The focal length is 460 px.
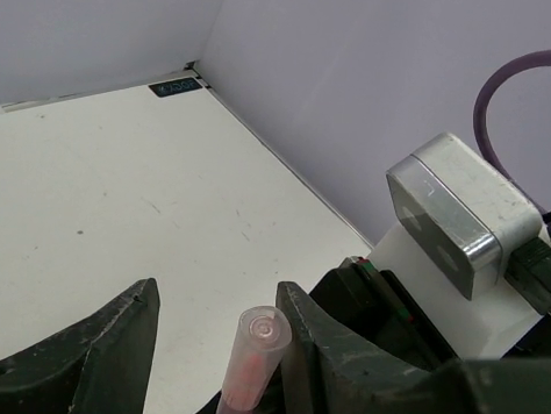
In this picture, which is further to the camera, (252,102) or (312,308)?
(252,102)

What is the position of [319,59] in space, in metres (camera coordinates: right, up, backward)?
(0.070, 0.241, -0.778)

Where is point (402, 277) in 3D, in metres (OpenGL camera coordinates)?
(0.049, -0.027, -0.180)

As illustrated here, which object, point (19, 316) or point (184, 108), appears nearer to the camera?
point (19, 316)

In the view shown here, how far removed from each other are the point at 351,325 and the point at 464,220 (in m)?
0.060

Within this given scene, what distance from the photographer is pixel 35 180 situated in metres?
0.550

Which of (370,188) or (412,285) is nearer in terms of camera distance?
(412,285)

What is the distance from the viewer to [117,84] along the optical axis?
2.599ft

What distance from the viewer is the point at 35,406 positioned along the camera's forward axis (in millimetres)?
57

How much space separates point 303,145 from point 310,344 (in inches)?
30.51

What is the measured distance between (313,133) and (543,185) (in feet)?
1.180

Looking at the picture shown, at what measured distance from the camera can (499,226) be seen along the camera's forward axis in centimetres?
13.0

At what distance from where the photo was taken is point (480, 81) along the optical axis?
65.6 cm

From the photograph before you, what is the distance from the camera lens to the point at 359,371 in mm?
75

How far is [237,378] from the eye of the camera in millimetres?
122

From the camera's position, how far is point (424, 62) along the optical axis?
68.7 centimetres

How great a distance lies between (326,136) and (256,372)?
0.727m

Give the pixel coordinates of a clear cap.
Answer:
(258,356)
